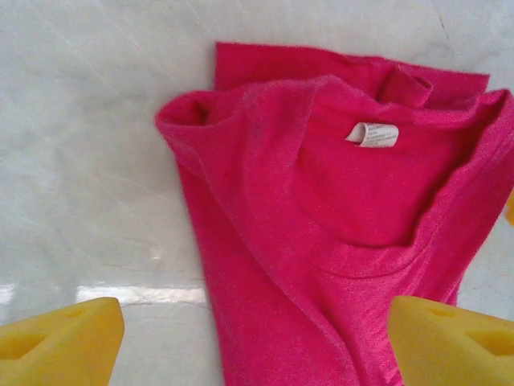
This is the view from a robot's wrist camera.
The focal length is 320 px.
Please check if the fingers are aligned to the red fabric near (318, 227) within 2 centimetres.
No
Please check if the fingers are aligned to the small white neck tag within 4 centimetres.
No
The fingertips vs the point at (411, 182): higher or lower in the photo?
Lower
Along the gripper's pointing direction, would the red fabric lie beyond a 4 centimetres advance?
Yes
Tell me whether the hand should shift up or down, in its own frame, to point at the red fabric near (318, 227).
Down
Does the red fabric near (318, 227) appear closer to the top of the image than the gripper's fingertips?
Yes
